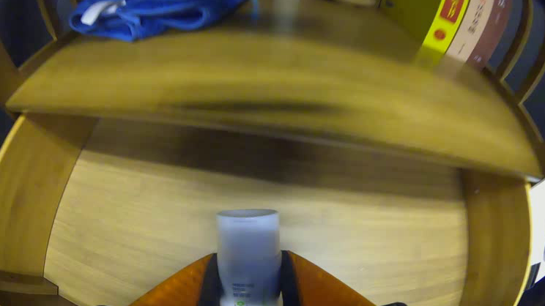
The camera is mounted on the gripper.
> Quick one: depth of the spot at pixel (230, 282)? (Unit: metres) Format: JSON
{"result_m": 0.103}
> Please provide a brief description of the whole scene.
The photo looks onto a wooden shelf unit with a curved upper shelf and an open compartment beneath it. A pale, cylindrical tube stands between the dark and orange fingers of a gripper at the bottom of the view. A folded blue cloth and several upright, book-like items rest on the upper shelf.
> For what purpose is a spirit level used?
A spirit level is used to check whether a surface is horizontal or vertical.
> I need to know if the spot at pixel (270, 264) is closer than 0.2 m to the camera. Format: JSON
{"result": true}
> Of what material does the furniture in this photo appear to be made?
Light-coloured wood.
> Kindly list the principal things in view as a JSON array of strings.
["wooden shelf unit", "white tube", "blue cloth", "upright book-like items", "gripper fingers"]
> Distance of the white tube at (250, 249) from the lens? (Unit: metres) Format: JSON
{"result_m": 0.109}
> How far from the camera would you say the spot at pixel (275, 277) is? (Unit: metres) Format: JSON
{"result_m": 0.109}
